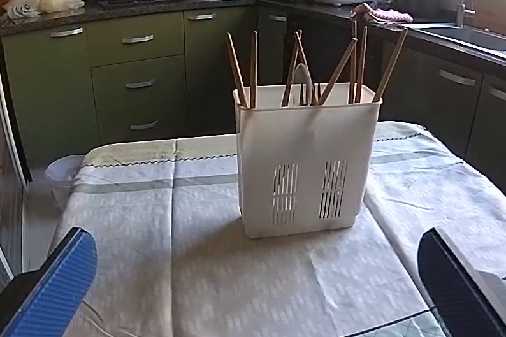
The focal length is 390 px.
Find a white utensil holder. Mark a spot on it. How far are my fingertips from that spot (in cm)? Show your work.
Where the fingertips would meet: pixel (255, 226), depth ≈ 13.1 cm
White utensil holder: pixel (303, 159), depth ≈ 38.9 cm
Ahead = object depth - fingertip depth = 38.9 - 13.1 = 25.8 cm
Right of the fingertips ≈ 4.8 cm
Down from the fingertips ≈ 0.0 cm
Total distance = sqrt(ahead^2 + right^2 + down^2) = sqrt(25.8^2 + 4.8^2 + 0.0^2) = 26.2 cm
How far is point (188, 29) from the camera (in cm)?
185.3
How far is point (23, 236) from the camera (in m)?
1.35
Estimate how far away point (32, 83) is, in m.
1.58
